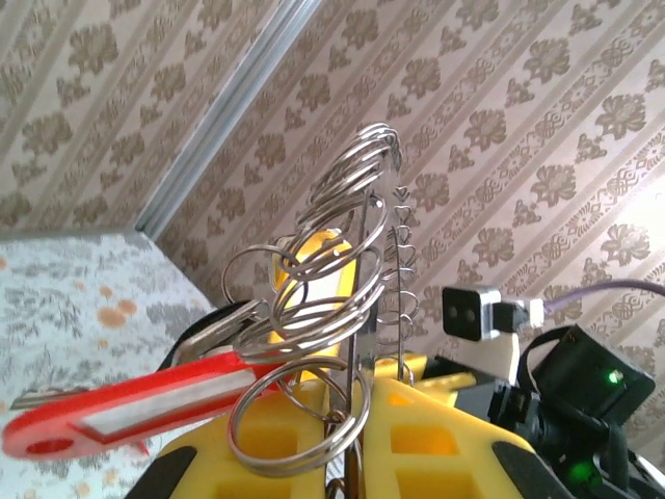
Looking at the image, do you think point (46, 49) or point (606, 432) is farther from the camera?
point (46, 49)

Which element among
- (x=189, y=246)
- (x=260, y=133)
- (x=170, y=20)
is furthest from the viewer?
(x=189, y=246)

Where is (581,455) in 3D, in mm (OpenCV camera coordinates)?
(189, 158, 308)

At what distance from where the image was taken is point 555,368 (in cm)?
31.7

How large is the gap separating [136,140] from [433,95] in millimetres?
512

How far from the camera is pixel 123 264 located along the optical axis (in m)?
0.700

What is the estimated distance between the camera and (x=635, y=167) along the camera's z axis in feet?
2.011

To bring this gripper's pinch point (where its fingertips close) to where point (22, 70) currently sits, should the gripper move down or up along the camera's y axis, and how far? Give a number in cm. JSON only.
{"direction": "up", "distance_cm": 24.3}

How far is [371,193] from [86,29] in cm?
56.3

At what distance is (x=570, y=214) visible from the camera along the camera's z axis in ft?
2.114

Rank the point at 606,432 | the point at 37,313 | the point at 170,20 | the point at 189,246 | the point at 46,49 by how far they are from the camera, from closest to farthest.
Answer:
the point at 606,432
the point at 46,49
the point at 37,313
the point at 170,20
the point at 189,246

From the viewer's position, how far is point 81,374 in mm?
486

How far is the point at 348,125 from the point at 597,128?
40.2 cm

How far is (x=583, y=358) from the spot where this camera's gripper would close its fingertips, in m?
0.288

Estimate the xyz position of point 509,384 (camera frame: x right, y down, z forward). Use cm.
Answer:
(12.0, 9.3, 27.9)

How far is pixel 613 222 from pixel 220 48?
699 mm

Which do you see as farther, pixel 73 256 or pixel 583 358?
pixel 73 256

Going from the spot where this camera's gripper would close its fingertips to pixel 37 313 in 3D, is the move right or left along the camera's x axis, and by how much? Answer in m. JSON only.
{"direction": "left", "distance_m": 0.383}

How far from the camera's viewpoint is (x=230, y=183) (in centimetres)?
81.2

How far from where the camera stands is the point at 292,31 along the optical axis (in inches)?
29.02

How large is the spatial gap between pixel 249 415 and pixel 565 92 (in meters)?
0.728

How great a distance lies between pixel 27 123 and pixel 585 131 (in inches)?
31.31

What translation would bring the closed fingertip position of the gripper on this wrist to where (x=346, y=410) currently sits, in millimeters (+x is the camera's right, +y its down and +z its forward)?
(0, -5, -19)

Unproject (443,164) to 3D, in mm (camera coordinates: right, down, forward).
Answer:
(184, -146, 694)

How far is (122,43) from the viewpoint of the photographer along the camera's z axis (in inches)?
21.08

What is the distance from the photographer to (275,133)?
774mm

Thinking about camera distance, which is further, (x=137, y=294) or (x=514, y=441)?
(x=137, y=294)
